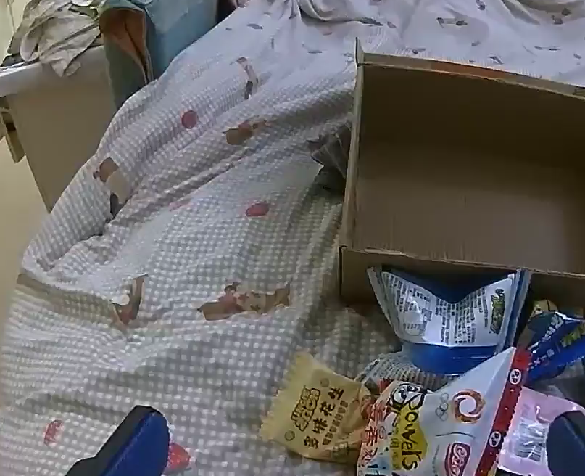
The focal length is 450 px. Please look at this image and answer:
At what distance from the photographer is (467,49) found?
0.845 meters

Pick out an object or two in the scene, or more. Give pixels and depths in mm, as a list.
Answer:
- clothes-covered cabinet [79,16]: 709 mm

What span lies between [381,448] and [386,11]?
1.085 m

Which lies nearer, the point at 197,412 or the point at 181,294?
the point at 197,412

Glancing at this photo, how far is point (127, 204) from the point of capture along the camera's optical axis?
0.472 m

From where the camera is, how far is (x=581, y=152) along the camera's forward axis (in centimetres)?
38.3

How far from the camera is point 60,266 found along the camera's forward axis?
39.6 cm

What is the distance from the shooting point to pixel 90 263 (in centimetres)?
41.7

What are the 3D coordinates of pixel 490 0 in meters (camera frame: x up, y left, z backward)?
(0.712, -0.542, -1.080)

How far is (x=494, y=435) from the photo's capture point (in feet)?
0.565

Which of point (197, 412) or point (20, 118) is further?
point (20, 118)

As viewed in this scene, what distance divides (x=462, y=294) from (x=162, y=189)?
0.341 m

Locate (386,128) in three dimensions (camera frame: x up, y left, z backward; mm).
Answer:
(107, -88, -417)

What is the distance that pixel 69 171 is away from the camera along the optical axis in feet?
2.880

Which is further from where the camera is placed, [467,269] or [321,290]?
[321,290]

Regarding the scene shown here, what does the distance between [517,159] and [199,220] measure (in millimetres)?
328

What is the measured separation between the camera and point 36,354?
324mm

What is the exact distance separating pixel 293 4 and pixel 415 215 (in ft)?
2.835
